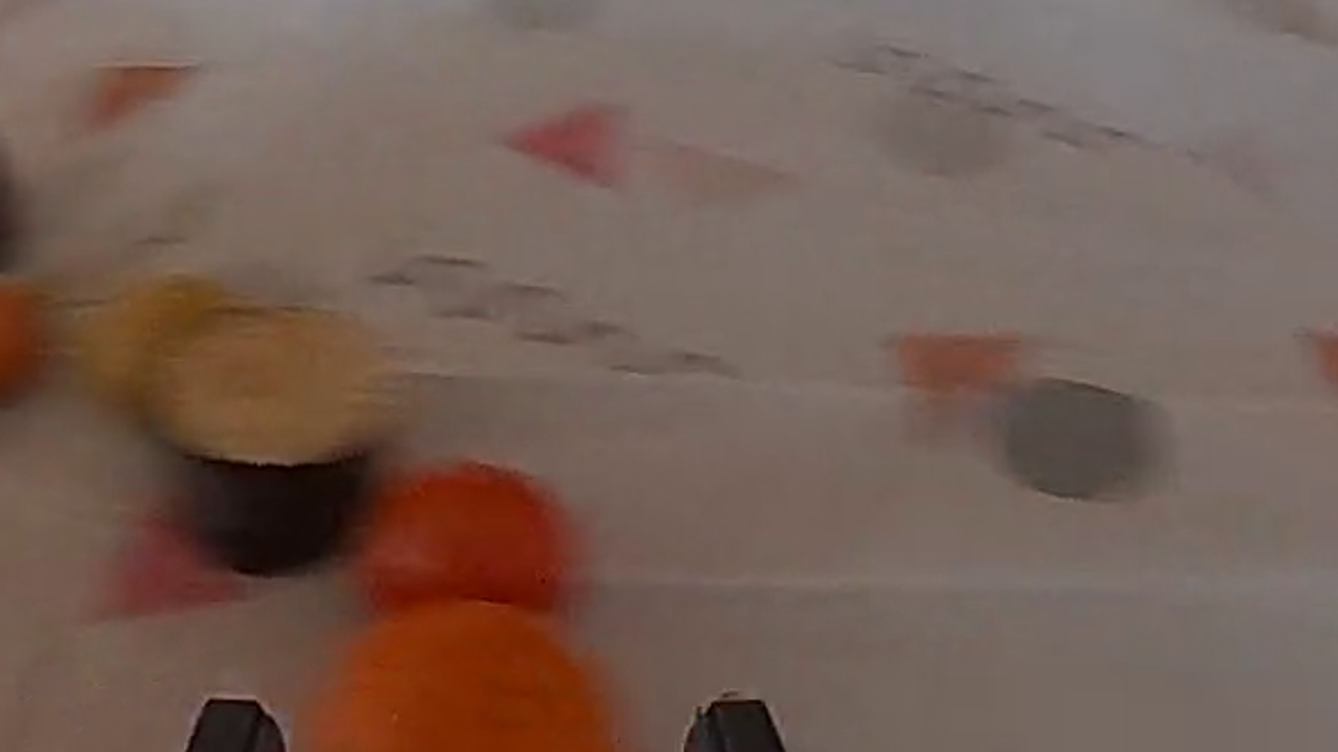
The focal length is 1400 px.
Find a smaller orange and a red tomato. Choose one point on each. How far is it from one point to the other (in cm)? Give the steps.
Smaller orange: at (455, 732), depth ~ 16.3 cm
Red tomato: at (466, 528), depth ~ 19.4 cm
Difference across the image ~ 2.1 cm
Depth difference = 19.4 - 16.3 = 3.1 cm
Straight-line distance = sqrt(difference across the image**2 + depth difference**2) = sqrt(2.1**2 + 3.1**2) = 3.7 cm
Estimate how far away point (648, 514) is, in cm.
22.0
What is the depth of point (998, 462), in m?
0.221
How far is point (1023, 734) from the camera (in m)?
0.187
